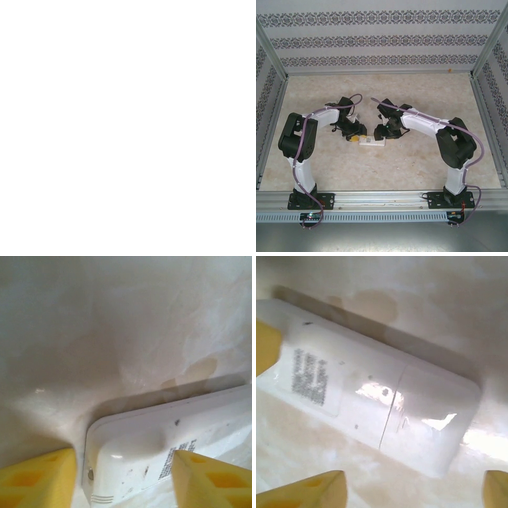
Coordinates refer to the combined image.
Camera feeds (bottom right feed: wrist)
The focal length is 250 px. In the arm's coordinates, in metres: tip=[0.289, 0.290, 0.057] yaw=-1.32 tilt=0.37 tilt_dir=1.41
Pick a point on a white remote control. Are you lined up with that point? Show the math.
White remote control: at (375, 404)
Spot straight below the gripper: (434, 447)
Error right in the picture: about -0.029 m
Error up in the picture: about 0.019 m
Picture right, in the arm's axes = (cos(yaw), sin(yaw)) = (cos(-1.32), sin(-1.32)) = (0.248, -0.969)
Picture up, in the arm's axes = (-sin(yaw), cos(yaw)) = (0.969, 0.248)
Move = error right * picture right + error up * picture up = -0.029 * (0.248, -0.969) + 0.019 * (0.969, 0.248) = (0.011, 0.033) m
Goal = tip + move = (0.289, 0.290) + (0.011, 0.033) = (0.300, 0.323) m
Length of the move = sqrt(0.011^2 + 0.033^2) = 0.035 m
Lined up (within 0.02 m)? 0.035 >= 0.02, so no
